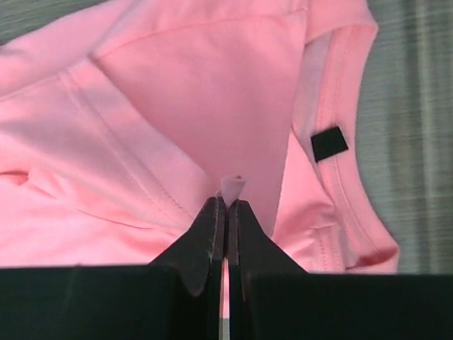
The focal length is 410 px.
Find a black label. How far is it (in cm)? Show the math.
Position in the image: (323, 145)
Edges: (313, 149), (343, 137)
Apparent size = sqrt((343 - 313)^2 + (149 - 137)^2) = 32 px
True size ≈ 1.9 cm
Distance from the camera = focal length * true size / apparent size = 410 * 1.9 / 32 = 24.3 cm
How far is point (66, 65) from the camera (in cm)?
25.8
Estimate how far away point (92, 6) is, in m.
0.25
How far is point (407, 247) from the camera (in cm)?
25.5
